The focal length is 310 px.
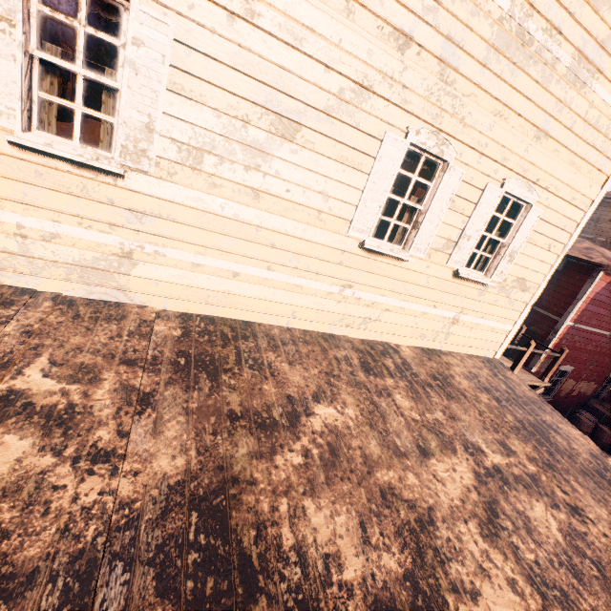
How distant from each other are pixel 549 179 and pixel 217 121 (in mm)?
5373

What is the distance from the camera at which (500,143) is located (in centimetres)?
454

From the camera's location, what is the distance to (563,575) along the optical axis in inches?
112

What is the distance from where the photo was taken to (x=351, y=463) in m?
3.05

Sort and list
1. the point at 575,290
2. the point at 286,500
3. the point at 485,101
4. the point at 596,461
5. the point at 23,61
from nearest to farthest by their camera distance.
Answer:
the point at 286,500
the point at 23,61
the point at 485,101
the point at 596,461
the point at 575,290

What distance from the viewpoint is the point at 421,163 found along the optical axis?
4324 millimetres

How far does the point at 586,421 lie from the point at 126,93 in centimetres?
1597

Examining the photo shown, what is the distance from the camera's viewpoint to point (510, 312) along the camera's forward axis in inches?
251

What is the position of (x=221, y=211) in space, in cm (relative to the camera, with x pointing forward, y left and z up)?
(376, 103, 116)

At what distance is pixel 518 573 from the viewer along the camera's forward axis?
8.94 feet

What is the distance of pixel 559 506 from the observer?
11.8 feet

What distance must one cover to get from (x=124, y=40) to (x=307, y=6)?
1841 mm

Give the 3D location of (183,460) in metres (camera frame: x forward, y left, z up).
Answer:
(2.49, 0.99, -1.26)

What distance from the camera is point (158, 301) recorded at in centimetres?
400

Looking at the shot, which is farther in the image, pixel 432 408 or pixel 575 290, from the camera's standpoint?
pixel 575 290

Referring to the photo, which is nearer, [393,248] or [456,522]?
[456,522]

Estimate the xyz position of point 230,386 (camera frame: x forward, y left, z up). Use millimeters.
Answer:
(3330, 817, -879)

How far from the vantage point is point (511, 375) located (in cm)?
640

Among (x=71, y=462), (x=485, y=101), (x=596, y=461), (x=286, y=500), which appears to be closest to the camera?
(x=71, y=462)

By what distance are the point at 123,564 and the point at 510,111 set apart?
6447mm

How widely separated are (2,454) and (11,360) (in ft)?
3.07

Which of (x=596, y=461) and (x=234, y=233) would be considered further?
(x=596, y=461)

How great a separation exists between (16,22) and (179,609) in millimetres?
4517
